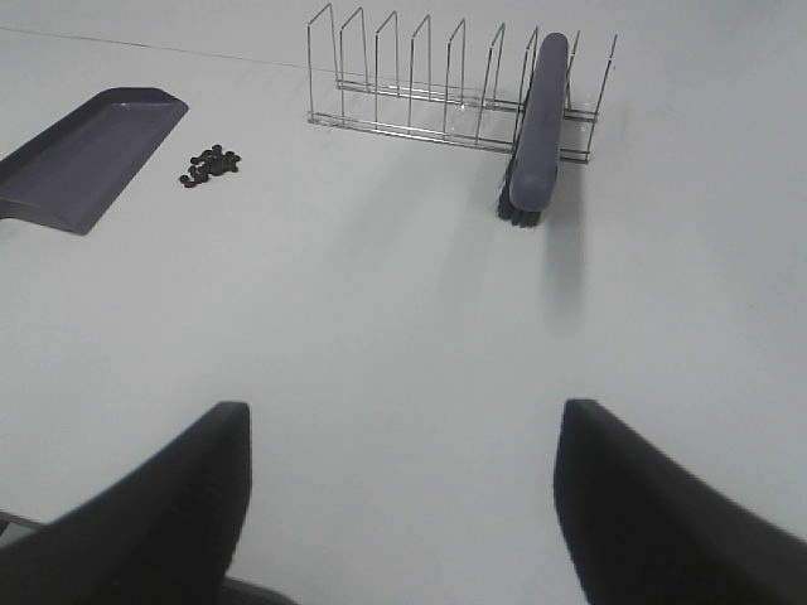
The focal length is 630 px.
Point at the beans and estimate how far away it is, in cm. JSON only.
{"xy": [213, 164], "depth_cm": 61.3}
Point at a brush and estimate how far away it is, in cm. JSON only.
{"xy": [537, 126], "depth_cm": 47.2}
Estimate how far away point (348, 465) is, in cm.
39.6
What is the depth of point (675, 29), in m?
0.837
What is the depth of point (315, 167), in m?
0.618
